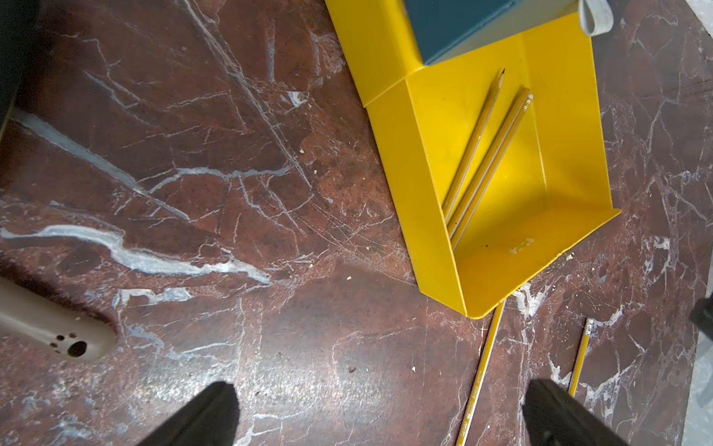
Please estimate how far the spot at pixel (565,140) lies from the spot at pixel (706,102). Measure in cm. Round it. Write numbers in words. Answer: Forty-four centimetres
The spot at pixel (275,386) to the spot at pixel (39,308), how far in cm? Round it. Write numbers in words. Answer: Thirteen centimetres
In terms of depth, which comes first from the camera: the spot at pixel (141,103) or the spot at pixel (359,178)? Answer: The spot at pixel (141,103)
Say the depth of the spot at pixel (706,102). Measure in cm. Round it. Write numbers in words. Answer: Forty-five centimetres
In three-dimensional space, how far apart are the spot at pixel (141,103) and the spot at pixel (359,178) in cm? Round it. Write numbers in words. Answer: Fourteen centimetres
Let me know whether the spot at pixel (39,308) is farther from the camera than 11 centimetres. Answer: Yep
Has the spot at pixel (275,386) got more than 9.6 centimetres of space between it and the camera? Answer: Yep
